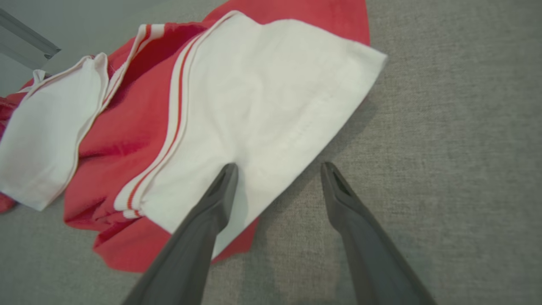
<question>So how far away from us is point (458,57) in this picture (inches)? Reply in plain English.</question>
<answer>Point (458,57) is at a depth of 5 inches.</answer>
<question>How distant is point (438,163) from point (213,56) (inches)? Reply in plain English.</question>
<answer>The Euclidean distance from point (213,56) to point (438,163) measures 5 inches.</answer>
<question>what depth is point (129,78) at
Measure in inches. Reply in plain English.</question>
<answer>The distance from the camera to point (129,78) comes out to 6 inches.</answer>
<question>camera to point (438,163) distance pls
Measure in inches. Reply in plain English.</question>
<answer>Point (438,163) sits 4 inches from the camera.</answer>
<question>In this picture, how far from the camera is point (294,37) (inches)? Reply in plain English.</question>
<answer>Point (294,37) appears at a camera distance of 4 inches.</answer>
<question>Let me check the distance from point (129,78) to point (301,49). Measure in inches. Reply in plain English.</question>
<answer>A straight line from point (129,78) to point (301,49) would be 6 inches long.</answer>
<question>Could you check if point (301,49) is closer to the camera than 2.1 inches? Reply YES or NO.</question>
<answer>NO.</answer>
